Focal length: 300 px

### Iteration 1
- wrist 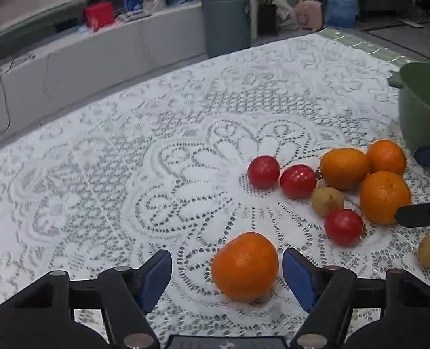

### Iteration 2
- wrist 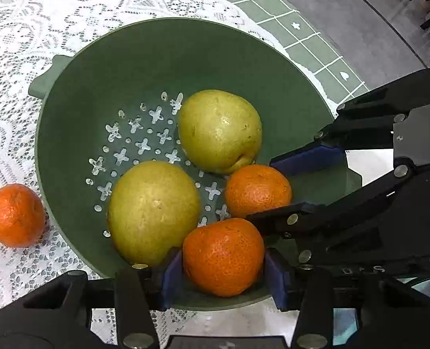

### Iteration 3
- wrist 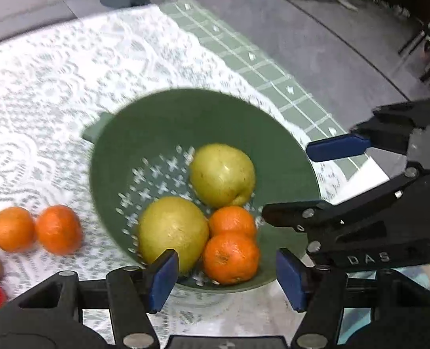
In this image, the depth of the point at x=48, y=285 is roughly 8cm.
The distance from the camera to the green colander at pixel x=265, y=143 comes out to 31cm.
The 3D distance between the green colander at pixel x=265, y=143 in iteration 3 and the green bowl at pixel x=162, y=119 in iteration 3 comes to 11cm.
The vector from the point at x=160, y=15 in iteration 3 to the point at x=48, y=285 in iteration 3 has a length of 56cm.
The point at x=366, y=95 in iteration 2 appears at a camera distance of 18cm.
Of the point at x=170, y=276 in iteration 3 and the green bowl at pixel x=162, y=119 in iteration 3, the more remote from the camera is the green bowl at pixel x=162, y=119 in iteration 3.
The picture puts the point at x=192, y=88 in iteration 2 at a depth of 25cm.
